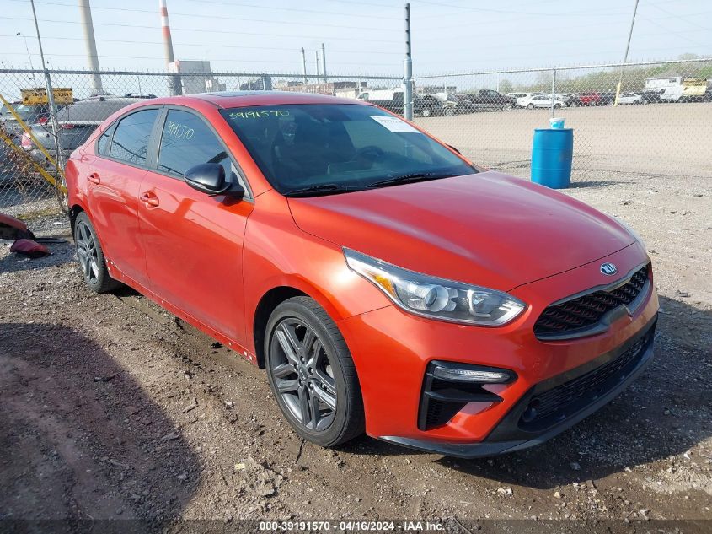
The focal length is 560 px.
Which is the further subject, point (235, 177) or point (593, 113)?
point (593, 113)

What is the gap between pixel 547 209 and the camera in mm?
3012

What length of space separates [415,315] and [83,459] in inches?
73.7

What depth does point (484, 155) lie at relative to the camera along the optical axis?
15.9 m

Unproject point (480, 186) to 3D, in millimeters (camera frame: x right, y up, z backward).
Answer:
(744, 483, -3322)

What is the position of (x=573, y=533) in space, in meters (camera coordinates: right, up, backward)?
(0.88, -1.08, -2.25)

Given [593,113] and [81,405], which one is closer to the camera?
[81,405]

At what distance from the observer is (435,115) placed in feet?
62.4

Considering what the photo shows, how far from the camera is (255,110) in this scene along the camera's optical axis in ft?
11.6

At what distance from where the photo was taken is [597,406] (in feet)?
8.34

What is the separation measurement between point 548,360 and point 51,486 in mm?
2330

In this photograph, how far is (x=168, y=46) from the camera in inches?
2036

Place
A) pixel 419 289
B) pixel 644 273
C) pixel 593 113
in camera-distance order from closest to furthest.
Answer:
1. pixel 419 289
2. pixel 644 273
3. pixel 593 113

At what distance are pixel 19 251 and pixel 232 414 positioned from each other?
4711 mm

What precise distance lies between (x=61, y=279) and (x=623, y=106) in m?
21.1

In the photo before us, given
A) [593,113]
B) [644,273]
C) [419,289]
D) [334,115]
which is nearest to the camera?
[419,289]

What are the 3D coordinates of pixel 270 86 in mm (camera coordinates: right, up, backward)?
(-1718, 3640, -11234)

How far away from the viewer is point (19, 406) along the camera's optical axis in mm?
3330

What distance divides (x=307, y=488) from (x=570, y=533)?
1138mm

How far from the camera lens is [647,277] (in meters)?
2.92

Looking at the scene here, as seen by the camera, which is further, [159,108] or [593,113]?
[593,113]

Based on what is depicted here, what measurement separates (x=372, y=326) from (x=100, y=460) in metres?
1.60

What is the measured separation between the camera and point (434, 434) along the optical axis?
2312mm
